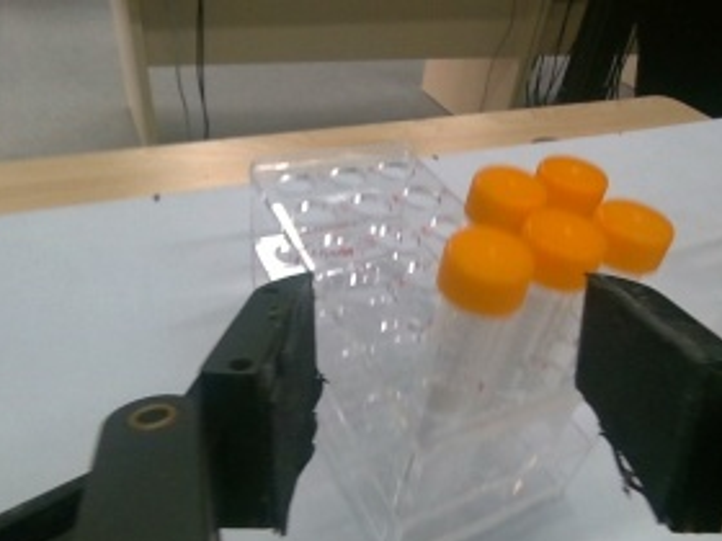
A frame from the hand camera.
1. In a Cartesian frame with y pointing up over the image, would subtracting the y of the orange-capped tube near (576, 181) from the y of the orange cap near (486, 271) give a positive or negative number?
negative
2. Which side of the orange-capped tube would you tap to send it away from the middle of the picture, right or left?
left
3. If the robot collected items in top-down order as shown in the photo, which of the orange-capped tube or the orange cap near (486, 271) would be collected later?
the orange cap
